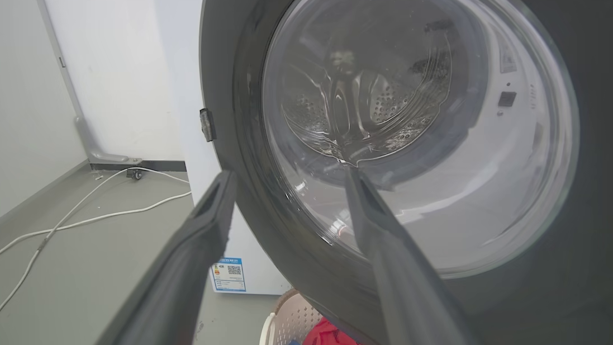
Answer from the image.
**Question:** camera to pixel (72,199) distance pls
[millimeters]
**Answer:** 1001 millimeters

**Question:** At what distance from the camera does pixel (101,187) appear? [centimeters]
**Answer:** 107.1 centimeters

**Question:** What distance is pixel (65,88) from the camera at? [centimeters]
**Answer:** 96.8 centimeters

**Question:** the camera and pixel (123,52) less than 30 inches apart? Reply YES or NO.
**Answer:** NO

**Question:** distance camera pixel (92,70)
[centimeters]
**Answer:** 95.4 centimeters

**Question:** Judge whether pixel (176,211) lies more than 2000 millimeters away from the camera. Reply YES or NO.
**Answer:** NO

